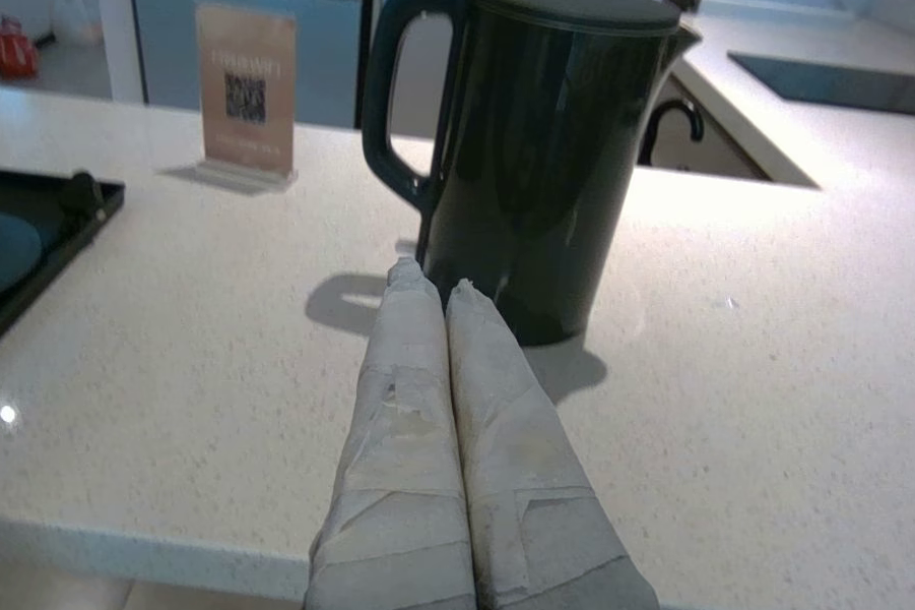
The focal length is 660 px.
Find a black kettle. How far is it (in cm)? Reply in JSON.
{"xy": [537, 157], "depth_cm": 40.3}
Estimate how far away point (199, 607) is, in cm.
118.9
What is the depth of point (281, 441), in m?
0.386
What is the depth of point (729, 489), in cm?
39.3
